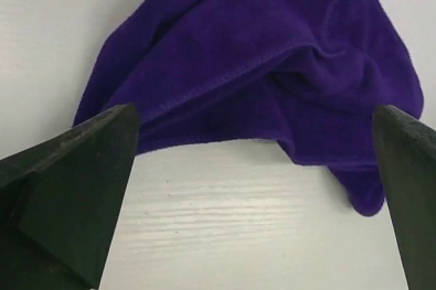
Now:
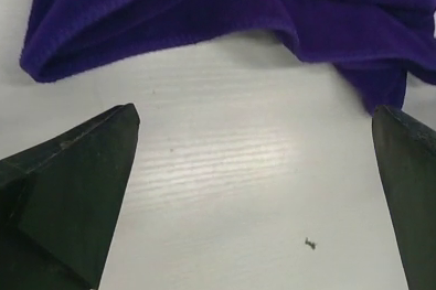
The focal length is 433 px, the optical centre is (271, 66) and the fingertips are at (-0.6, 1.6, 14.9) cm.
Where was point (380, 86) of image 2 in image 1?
[364, 187]
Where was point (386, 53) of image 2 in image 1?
[371, 159]
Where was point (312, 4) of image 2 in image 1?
[310, 114]
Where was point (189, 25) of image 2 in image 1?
[205, 128]
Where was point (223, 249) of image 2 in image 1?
out of view
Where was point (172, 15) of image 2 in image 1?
[192, 119]
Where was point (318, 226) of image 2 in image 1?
out of view
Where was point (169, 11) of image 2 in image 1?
[189, 115]
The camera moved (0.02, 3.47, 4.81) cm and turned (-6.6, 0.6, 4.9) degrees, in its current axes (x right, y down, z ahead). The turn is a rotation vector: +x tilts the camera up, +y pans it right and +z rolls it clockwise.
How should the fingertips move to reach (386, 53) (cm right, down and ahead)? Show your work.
Match in image 1: (371, 159)
Lens distortion: small
Corrected for the turn = (371, 159) rotated by (6.6, -0.6, -4.9) degrees = (370, 99)
Disparity in y = 99 - 53 = 46 px
Pixels from centre = 99 - 66 = 33 px
Depth = (focal length × move down - pixels from centre × move ahead) / disparity = (433 × 3.47 - 33 × 4.81) / 46 = (1502.51 - 158.73) / 46 = 1343.78 / 46 = 29.2 cm
Right of the camera = (x - centre x) × depth / focal length = (386 - 271) × 29.2 / 433 = 7.8 cm
Down from the camera = (y - centre y) × depth / focal length = (53 - 66) × 29.2 / 433 = -0.9 cm
Offset = (right, down, depth) - fingertips = (7.8, -0.9, 29.2) - (-0.6, 1.6, 14.9) = (8.4, -2.5, 14.3) cm
If I closed now, would that point be between the fingertips? no
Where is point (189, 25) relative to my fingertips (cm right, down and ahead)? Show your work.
Match in image 1: (205, 128)
Lens distortion: small
Corrected for the turn = (205, 128) rotated by (6.6, -0.6, -4.9) degrees = (204, 83)
Disparity in y = 83 - 25 = 58 px
Pixels from centre = 83 - 66 = 17 px
Depth = (focal length × move down - pixels from centre × move ahead) / disparity = (433 × 3.47 - 17 × 4.81) / 58 = (1502.51 - 81.77) / 58 = 1420.74 / 58 = 24.5 cm
Right of the camera = (x - centre x) × depth / focal length = (189 - 271) × 24.5 / 433 = -4.6 cm
Down from the camera = (y - centre y) × depth / focal length = (25 - 66) × 24.5 / 433 = -2.3 cm
Offset = (right, down, depth) - fingertips = (-4.6, -2.3, 24.5) - (-0.6, 1.6, 14.9) = (-4.0, -3.9, 9.6) cm
If I closed now, would that point be between the fingertips? no
